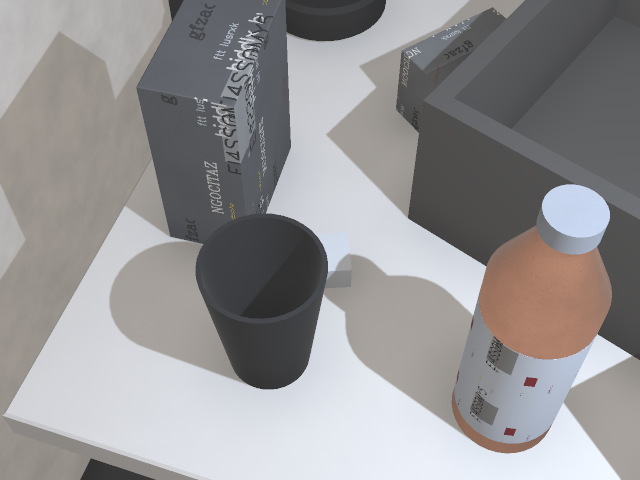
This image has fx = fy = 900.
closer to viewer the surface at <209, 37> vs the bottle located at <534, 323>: the bottle located at <534, 323>
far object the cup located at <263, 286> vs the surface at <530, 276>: the cup located at <263, 286>
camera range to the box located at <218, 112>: 52.0 centimetres
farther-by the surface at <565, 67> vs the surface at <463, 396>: 20.1 centimetres
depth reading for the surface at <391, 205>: 65.8 centimetres
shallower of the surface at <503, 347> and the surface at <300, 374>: the surface at <503, 347>
